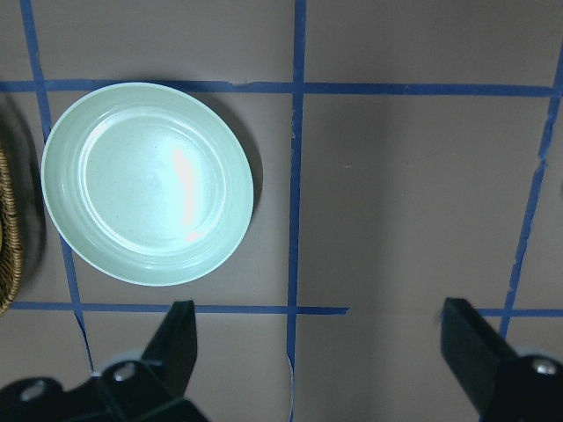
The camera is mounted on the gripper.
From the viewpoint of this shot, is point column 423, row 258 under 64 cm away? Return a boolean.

True

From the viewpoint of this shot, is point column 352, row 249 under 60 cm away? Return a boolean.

True

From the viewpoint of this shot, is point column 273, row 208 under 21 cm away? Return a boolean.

False

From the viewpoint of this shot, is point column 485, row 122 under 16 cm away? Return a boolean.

False

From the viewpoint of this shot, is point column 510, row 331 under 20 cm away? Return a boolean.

False

